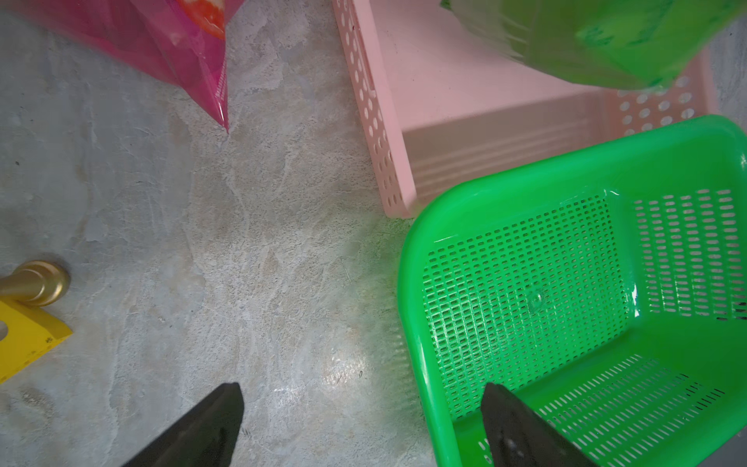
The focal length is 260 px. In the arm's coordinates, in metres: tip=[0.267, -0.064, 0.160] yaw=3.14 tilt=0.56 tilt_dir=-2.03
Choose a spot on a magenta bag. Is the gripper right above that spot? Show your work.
Magenta bag: pixel (167, 36)
Spot straight below the gripper: (323, 306)
Error right in the picture ~ -0.087 m
Error up in the picture ~ 0.152 m
Picture right, in the arm's axes = (cos(yaw), sin(yaw)) = (cos(3.14), sin(3.14)) = (-1.000, 0.002)
Picture up, in the arm's axes = (-sin(yaw), cos(yaw)) = (-0.002, -1.000)
Move = error right * picture right + error up * picture up = -0.087 * (-1.000, 0.002) + 0.152 * (-0.002, -1.000) = (0.087, -0.152) m
New position = tip + move = (0.267, -0.064) + (0.087, -0.152) = (0.354, -0.216) m
Length of the move = sqrt(0.087**2 + (-0.152)**2) = 0.175 m
Lined up (within 0.02 m)? 0.175 >= 0.02, so no
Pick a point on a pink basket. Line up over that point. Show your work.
Pink basket: pixel (463, 115)
Spot straight below the gripper: (323, 306)
Error right in the picture ~ 0.145 m
Error up in the picture ~ 0.176 m
Picture right, in the arm's axes = (cos(yaw), sin(yaw)) = (cos(3.14), sin(3.14)) = (-1.000, 0.002)
Picture up, in the arm's axes = (-sin(yaw), cos(yaw)) = (-0.002, -1.000)
Move = error right * picture right + error up * picture up = 0.145 * (-1.000, 0.002) + 0.176 * (-0.002, -1.000) = (-0.145, -0.176) m
New position = tip + move = (0.267, -0.064) + (-0.145, -0.176) = (0.122, -0.240) m
Length of the move = sqrt((-0.145)**2 + (-0.176)**2) = 0.228 m
Lined up before the move (within 0.02 m)? 0.228 >= 0.02, so no
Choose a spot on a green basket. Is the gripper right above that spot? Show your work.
Green basket: pixel (572, 273)
Spot straight below the gripper: (323, 306)
Error right in the picture ~ 0.286 m
Error up in the picture ~ 0.019 m
Picture right, in the arm's axes = (cos(yaw), sin(yaw)) = (cos(3.14), sin(3.14)) = (-1.000, 0.002)
Picture up, in the arm's axes = (-sin(yaw), cos(yaw)) = (-0.002, -1.000)
Move = error right * picture right + error up * picture up = 0.286 * (-1.000, 0.002) + 0.019 * (-0.002, -1.000) = (-0.286, -0.018) m
New position = tip + move = (0.267, -0.064) + (-0.286, -0.018) = (-0.019, -0.082) m
Length of the move = sqrt((-0.286)**2 + (-0.018)**2) = 0.287 m
Lined up (within 0.02 m)? 0.287 >= 0.02, so no
